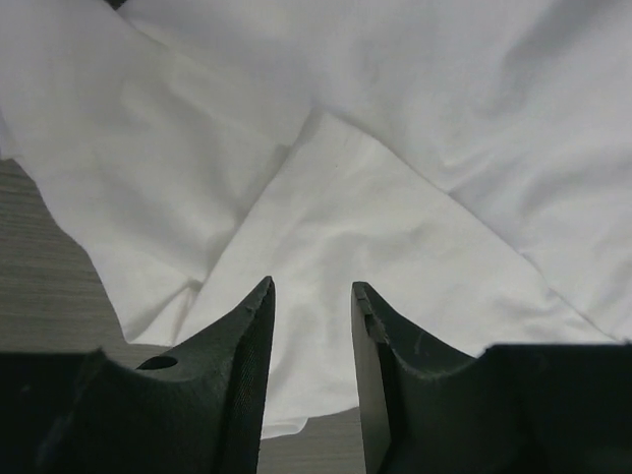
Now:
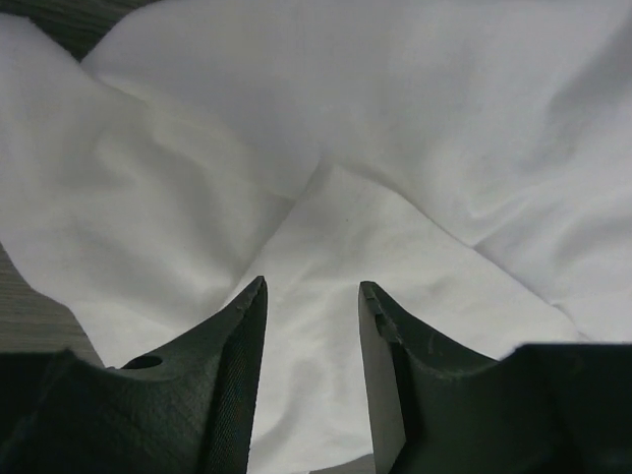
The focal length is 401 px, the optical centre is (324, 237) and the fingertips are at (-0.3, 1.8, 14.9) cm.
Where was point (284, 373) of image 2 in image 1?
[283, 318]
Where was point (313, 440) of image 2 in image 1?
[309, 385]
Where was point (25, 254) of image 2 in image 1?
[54, 192]
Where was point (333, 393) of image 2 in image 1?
[326, 339]
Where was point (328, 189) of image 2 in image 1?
[318, 135]
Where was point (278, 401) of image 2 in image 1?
[278, 346]
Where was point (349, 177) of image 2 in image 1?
[337, 124]
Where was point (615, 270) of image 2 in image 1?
[575, 222]
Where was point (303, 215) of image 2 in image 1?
[297, 161]
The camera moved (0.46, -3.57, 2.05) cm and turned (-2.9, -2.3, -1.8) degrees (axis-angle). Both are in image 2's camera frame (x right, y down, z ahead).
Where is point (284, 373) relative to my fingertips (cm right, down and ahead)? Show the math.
Match in image 1: (283, 318)
Lens distortion: small
Corrected for the turn = (283, 318) rotated by (2.9, 2.3, 1.8) degrees = (297, 296)
Disparity in y = 296 - 373 = -77 px
Pixels from centre = 296 - 237 = 59 px
Depth = (focal length * move down - pixels from centre * move ahead) / disparity = (401 * (-3.57) - 59 * 2.05) / (-77) = (-1431.57 - 120.95) / (-77) = -1552.52 / (-77) = 20.2 cm
Right of the camera = (x - centre x) * depth / focal length = (284 - 324) * 20.2 / 401 = -2.0 cm
Down from the camera = (y - centre y) * depth / focal length = (373 - 237) * 20.2 / 401 = 6.9 cm
Offset = (right, down, depth) - fingertips = (-2.0, 6.9, 20.2) - (-0.3, 1.8, 14.9) = (-1.7, 5.1, 5.3) cm
Is that point where the fingertips would close? no
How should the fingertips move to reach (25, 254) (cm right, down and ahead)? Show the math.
Match in image 1: (54, 192)
Lens distortion: small
Corrected for the turn = (54, 192) rotated by (2.9, 2.3, 1.8) degrees = (77, 165)
Disparity in y = 165 - 254 = -89 px
Pixels from centre = 165 - 237 = -72 px
Depth = (focal length * move down - pixels from centre * move ahead) / disparity = (401 * (-3.57) - (-72) * 2.05) / (-89) = (-1431.57 - (-147.6)) / (-89) = -1283.97 / (-89) = 14.4 cm
Right of the camera: about -10.9 cm
Down from the camera: about 0.6 cm
Offset = (right, down, depth) - fingertips = (-10.9, 0.6, 14.4) - (-0.3, 1.8, 14.9) = (-10.6, -1.2, -0.5) cm
Is that point where the fingertips would close? no
